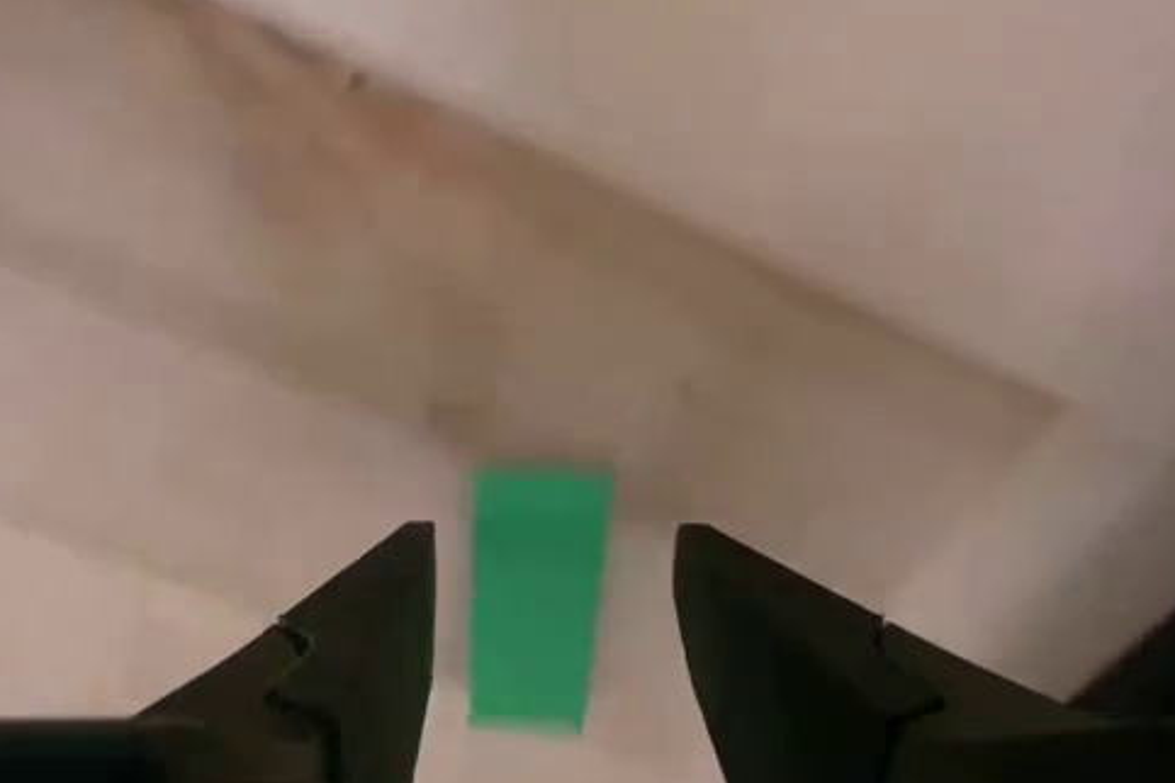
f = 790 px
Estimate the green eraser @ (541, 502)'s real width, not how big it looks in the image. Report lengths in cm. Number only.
1.9
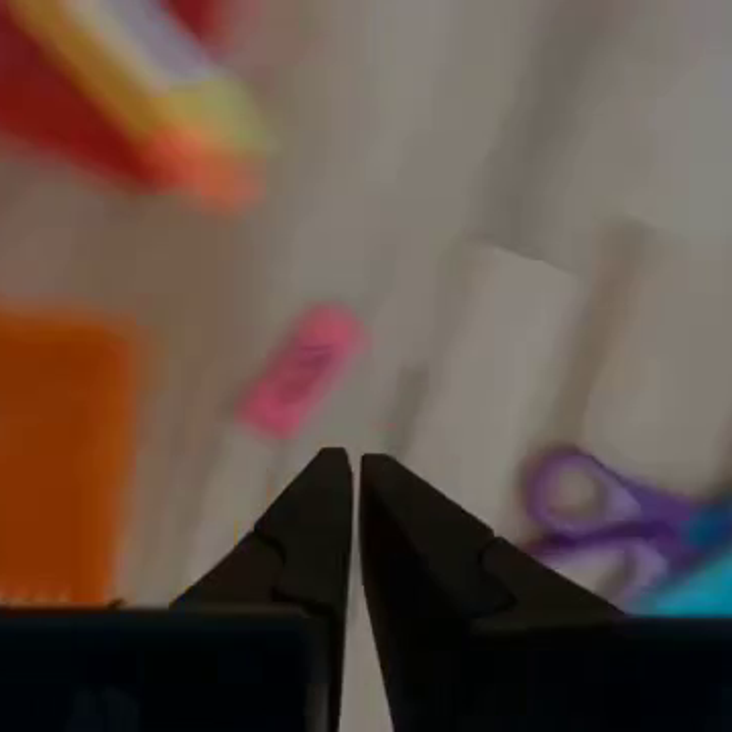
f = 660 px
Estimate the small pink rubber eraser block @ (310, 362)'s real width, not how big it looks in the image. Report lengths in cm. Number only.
2.3
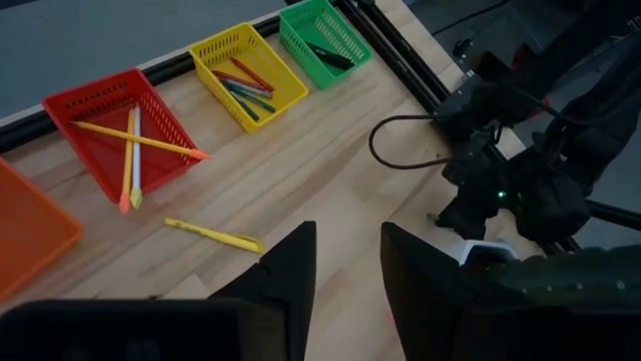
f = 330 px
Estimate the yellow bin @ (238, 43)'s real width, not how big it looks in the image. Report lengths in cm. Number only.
15.0
